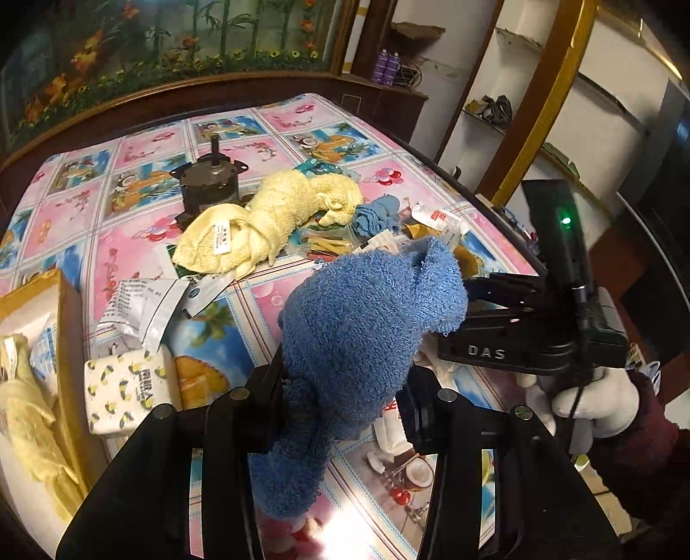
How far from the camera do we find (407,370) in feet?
0.24

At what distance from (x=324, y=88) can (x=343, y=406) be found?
149.3cm

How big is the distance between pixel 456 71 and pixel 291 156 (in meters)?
1.47

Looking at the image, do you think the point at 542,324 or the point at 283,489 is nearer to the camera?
the point at 283,489

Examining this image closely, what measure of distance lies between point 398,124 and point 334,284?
1691 millimetres

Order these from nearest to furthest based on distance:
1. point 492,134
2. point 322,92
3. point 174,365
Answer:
point 174,365
point 492,134
point 322,92

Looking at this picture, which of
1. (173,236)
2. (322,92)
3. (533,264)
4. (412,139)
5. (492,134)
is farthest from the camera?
(412,139)

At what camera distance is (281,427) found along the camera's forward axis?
78 mm

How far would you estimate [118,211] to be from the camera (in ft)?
0.75

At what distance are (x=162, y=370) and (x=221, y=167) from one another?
0.18m

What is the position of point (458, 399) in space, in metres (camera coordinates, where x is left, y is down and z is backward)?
(-0.035, 0.037, -0.071)

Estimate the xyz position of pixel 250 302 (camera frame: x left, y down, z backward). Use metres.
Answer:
(0.076, 0.018, -0.203)

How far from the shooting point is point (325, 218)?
270 millimetres

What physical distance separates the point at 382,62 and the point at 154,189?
1.42 m

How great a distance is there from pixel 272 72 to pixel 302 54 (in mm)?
191

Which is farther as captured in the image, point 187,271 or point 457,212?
point 457,212

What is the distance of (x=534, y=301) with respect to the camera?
15.0 centimetres

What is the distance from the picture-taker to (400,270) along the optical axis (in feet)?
0.26

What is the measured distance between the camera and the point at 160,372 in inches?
5.13

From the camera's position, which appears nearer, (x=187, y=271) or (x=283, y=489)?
(x=283, y=489)

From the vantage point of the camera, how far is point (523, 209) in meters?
1.09

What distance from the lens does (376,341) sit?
7.2cm

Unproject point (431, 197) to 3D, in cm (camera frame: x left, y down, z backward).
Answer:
(-12.2, -11.7, -35.0)
